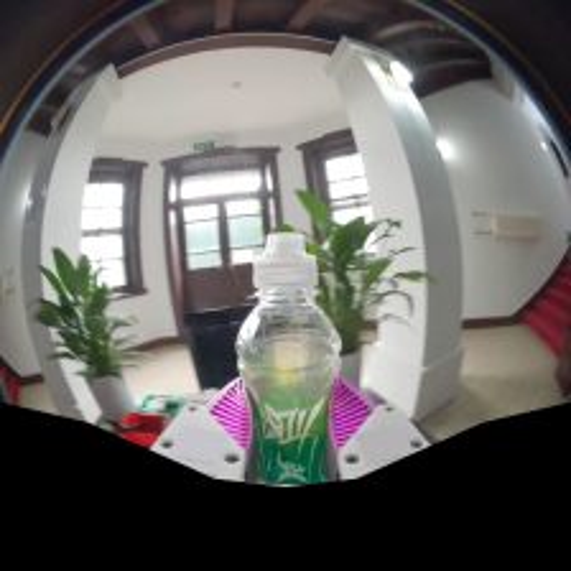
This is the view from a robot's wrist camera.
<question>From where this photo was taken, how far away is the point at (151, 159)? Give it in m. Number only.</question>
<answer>2.76</answer>
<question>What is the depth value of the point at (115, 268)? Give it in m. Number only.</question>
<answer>2.72</answer>
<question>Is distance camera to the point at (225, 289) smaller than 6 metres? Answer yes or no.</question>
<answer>yes</answer>
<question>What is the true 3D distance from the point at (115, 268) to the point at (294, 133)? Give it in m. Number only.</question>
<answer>3.69</answer>
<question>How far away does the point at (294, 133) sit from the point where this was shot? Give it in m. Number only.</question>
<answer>3.20</answer>
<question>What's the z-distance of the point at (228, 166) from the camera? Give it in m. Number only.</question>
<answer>3.39</answer>
